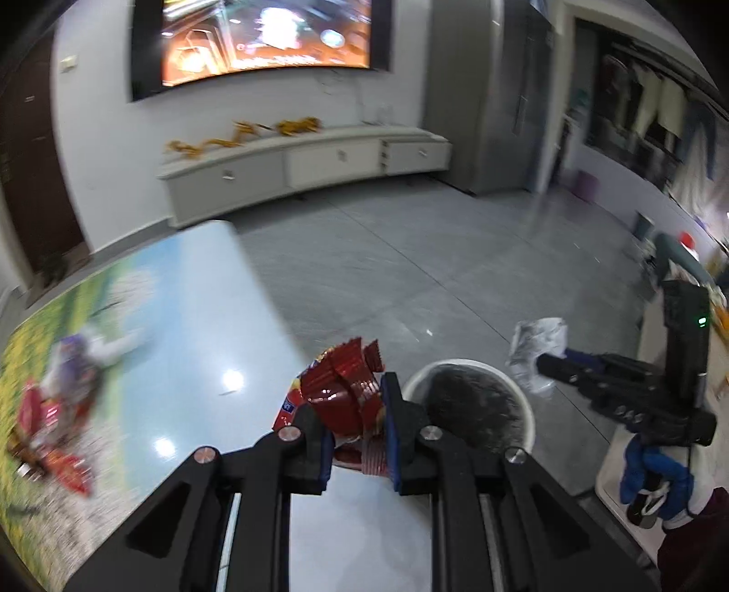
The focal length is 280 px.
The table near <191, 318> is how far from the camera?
10.6 in
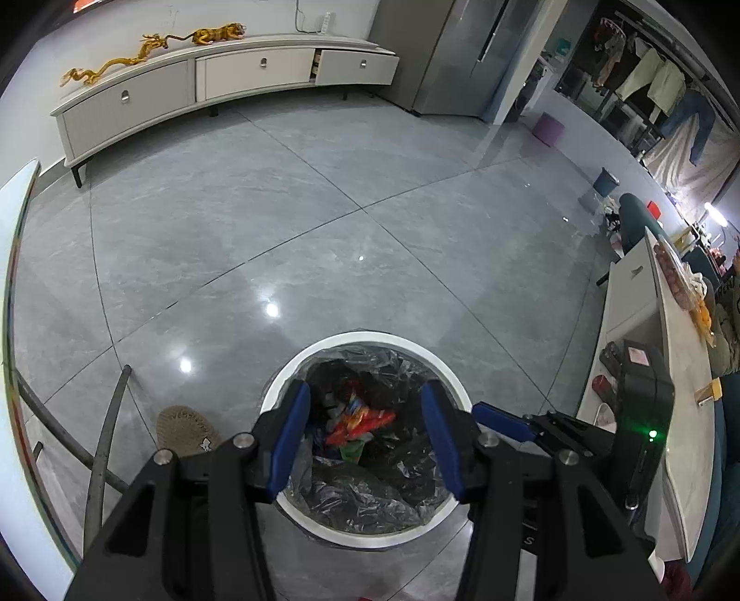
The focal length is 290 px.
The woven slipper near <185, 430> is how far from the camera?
14.9 in
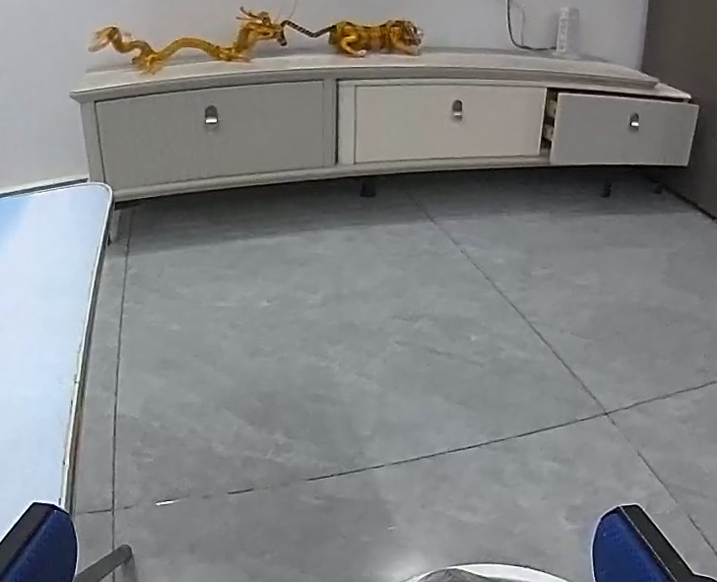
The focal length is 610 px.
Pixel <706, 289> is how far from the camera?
53.1 in
